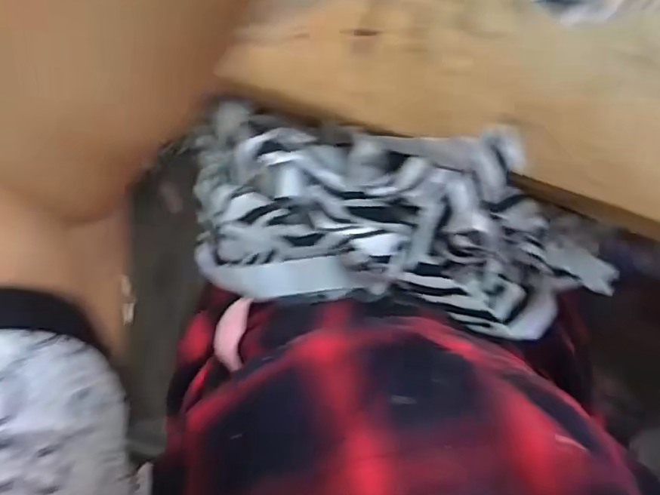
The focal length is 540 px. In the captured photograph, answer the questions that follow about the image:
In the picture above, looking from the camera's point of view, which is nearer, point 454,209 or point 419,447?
point 419,447

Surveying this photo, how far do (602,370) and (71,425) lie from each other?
2.723ft

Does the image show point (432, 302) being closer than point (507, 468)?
No

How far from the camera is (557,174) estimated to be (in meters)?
0.417

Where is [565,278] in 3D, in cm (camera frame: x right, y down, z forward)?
(20.1, 2.7, 45.9)

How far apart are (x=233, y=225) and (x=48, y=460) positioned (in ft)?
1.023

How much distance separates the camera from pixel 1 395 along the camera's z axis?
146mm

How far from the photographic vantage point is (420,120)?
41.6 centimetres

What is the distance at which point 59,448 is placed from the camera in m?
0.152

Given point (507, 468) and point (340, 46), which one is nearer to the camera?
point (507, 468)

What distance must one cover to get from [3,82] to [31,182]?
0.030 meters

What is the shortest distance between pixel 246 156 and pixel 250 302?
12.4 centimetres

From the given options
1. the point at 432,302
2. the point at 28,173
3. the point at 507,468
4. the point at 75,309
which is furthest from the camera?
the point at 432,302

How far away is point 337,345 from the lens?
0.912 feet

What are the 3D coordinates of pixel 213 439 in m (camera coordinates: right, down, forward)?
(-0.052, 0.085, 0.238)

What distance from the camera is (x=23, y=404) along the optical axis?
5.83 inches

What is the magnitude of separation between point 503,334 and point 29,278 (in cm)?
35.9

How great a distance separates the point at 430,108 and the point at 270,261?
0.183m

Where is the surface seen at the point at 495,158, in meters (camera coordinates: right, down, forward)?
(0.120, -0.065, 0.389)

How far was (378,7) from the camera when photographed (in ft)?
1.326

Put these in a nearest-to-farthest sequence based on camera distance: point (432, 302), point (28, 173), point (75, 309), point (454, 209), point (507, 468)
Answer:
point (28, 173)
point (75, 309)
point (507, 468)
point (454, 209)
point (432, 302)

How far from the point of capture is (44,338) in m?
0.159

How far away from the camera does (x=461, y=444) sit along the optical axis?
8.47 inches
